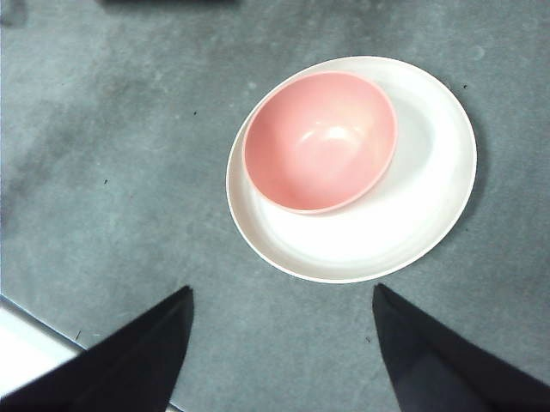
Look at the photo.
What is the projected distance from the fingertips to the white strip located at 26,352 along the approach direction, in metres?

0.190 metres

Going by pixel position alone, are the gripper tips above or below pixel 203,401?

above

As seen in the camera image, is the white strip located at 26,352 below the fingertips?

yes

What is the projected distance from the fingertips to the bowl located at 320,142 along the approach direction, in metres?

0.246 metres

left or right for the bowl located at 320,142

right

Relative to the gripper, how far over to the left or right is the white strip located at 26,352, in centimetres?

left by 24.5 centimetres

